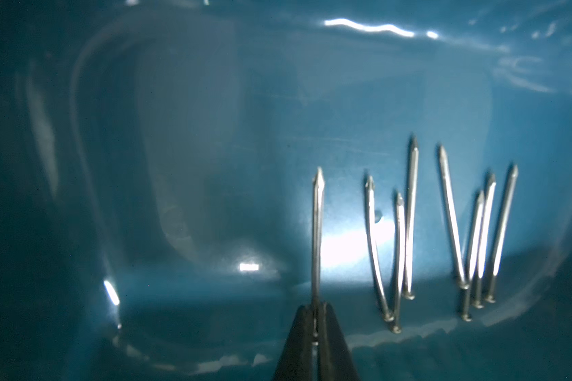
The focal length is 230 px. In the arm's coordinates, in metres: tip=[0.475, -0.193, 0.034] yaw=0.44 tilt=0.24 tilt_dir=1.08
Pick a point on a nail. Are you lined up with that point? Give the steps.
Nail: at (510, 184)
Where the gripper would land: (313, 310)
Error right in the image ≈ 0.093 m
Error up in the image ≈ 0.046 m
Image right, in the arm's axes = (cos(yaw), sin(yaw)) = (cos(0.44), sin(0.44)) = (0.905, 0.426)
Image up, in the arm's axes = (-sin(yaw), cos(yaw)) = (-0.426, 0.905)
Move = error right · image right + error up · image up = 0.093 · (0.905, 0.426) + 0.046 · (-0.426, 0.905) = (0.065, 0.081) m
Goal = tip + move = (0.475, -0.193) + (0.065, 0.081) = (0.540, -0.112) m
Distance to move = √(0.065² + 0.081²) = 0.104 m
Lined up (within 0.02 m)? 0.104 ≥ 0.02, so no
